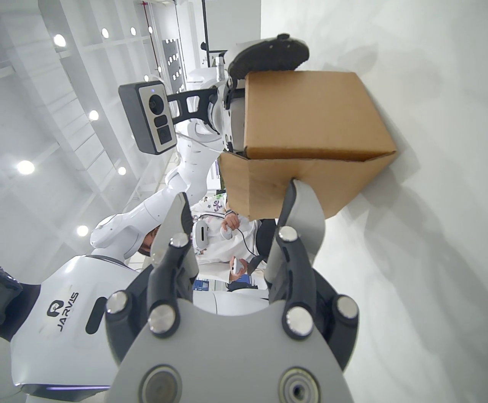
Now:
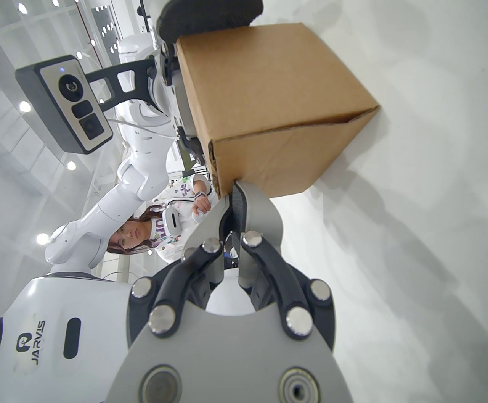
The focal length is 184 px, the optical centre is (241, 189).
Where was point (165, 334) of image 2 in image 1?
on the gripper
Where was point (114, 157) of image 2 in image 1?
[159, 168]
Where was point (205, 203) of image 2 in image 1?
[234, 220]
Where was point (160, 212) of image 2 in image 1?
[191, 222]
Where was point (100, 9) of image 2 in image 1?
[169, 41]
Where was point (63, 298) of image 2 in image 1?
[98, 277]
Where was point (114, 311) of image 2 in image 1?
hidden
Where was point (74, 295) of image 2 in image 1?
[108, 277]
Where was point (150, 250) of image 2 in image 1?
hidden
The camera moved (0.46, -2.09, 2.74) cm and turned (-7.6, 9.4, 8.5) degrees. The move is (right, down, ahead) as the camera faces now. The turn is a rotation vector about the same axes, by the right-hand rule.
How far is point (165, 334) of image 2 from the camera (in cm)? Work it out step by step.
Same point in image 1: it moves with the camera, so can't triangulate
Depth by eye ≈ 5.2 cm
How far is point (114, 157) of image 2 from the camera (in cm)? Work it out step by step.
Same point in image 1: (159, 168)
Lens distortion: small
Without the rotation = (159, 168) rotated by (7.6, -9.4, -8.5) degrees = (113, 156)
Shift in x = 113 - 114 = -1 px, too small to triangulate
Depth by eye ≈ 559.1 cm
